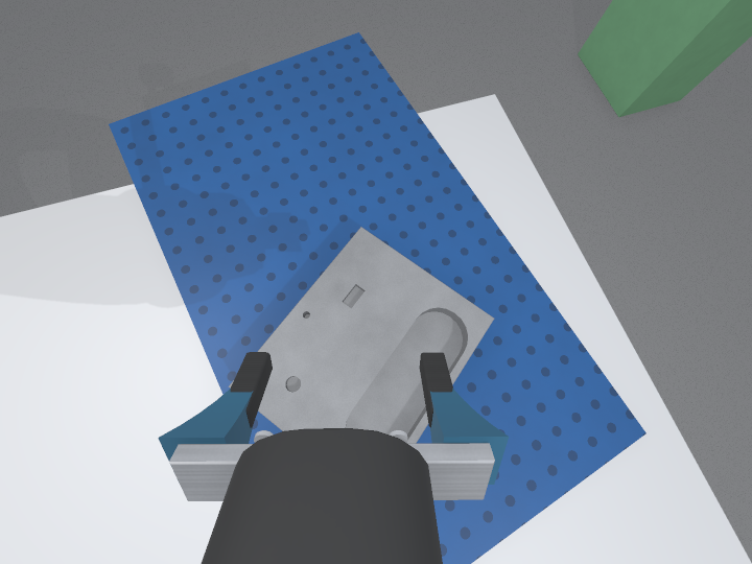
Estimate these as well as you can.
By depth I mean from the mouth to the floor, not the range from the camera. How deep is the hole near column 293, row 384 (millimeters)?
approx. 5 mm

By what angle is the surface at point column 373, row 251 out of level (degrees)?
approx. 0 deg

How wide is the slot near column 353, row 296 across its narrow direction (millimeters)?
approx. 9 mm

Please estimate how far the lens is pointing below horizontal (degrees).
approx. 72 deg

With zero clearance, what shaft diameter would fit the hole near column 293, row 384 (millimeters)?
approx. 10 mm

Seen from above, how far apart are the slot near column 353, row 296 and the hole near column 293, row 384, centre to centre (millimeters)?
approx. 74 mm

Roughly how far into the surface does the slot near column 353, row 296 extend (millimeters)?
approx. 5 mm

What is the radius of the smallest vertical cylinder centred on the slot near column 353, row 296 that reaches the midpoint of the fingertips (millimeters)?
approx. 55 mm

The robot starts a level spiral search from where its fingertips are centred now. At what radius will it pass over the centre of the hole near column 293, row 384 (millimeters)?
approx. 40 mm

